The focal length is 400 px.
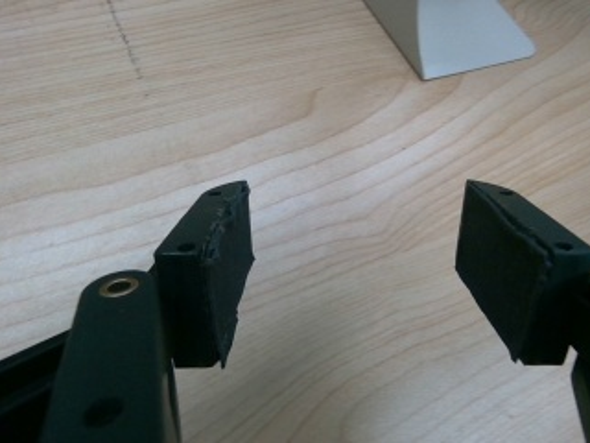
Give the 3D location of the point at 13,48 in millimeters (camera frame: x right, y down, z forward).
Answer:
(-116, -72, 176)

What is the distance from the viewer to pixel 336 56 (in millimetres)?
197

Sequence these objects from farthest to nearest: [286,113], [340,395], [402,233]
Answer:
[286,113] > [402,233] > [340,395]

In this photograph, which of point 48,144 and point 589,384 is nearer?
point 589,384

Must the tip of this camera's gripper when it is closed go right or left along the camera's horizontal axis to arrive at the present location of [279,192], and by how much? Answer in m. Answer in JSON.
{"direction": "left", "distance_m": 0.020}

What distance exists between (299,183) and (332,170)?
16 millimetres

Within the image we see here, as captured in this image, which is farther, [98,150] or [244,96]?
[244,96]

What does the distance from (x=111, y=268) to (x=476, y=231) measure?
11.4cm

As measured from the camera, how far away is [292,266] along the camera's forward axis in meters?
0.145

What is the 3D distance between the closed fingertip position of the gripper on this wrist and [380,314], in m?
0.052

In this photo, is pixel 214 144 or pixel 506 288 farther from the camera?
pixel 214 144

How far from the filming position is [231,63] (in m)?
0.187

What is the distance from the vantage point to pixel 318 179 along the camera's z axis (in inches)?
6.41

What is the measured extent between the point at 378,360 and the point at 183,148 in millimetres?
109

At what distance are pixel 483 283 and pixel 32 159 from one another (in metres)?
0.157

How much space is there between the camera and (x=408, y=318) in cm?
14.0

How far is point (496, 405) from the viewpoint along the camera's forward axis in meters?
0.129

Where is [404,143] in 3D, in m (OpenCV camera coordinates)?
(0.050, -0.035, 0.177)

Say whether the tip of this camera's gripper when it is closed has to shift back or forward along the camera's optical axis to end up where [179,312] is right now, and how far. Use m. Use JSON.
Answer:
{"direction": "back", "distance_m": 0.029}

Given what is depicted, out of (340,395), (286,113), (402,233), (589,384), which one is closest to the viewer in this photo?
(589,384)

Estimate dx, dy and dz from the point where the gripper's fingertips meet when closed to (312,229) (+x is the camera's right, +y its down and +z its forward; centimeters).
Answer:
(-0.7, 0.8, 4.6)

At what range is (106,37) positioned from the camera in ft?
0.607

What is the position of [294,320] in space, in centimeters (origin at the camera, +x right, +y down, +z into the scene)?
(0.0, 3.3, 13.6)

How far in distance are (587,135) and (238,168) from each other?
177 mm

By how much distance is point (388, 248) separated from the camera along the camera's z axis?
0.152 meters

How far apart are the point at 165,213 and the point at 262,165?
0.137 feet

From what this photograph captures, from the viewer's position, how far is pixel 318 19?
0.681 ft
